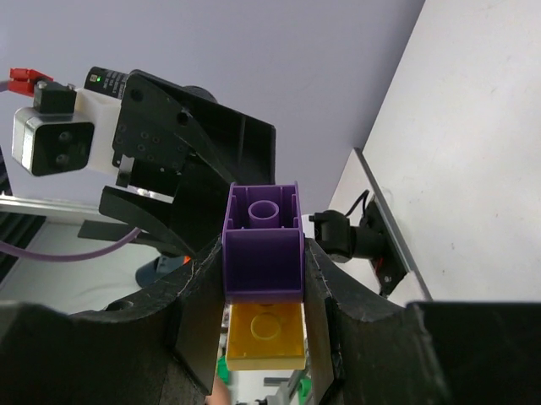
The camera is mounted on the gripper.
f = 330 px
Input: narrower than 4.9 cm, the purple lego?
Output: Yes
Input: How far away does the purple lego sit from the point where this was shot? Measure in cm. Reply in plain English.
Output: It's roughly 13.0 cm from the lens.
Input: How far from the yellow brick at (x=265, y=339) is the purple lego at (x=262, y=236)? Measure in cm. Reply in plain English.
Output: Somewhere around 4.3 cm.
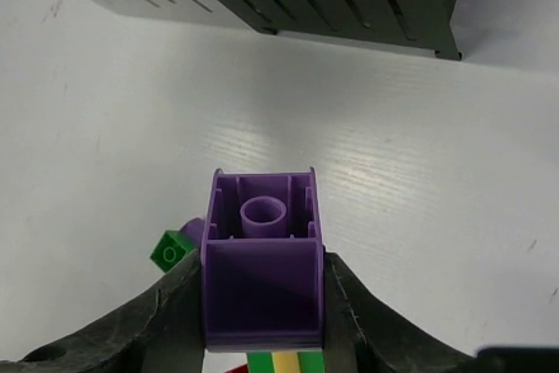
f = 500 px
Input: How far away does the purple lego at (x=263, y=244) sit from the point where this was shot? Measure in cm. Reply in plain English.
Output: It's roughly 13.0 cm from the lens.
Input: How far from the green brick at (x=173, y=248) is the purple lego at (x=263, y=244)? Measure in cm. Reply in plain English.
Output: Somewhere around 32.8 cm.
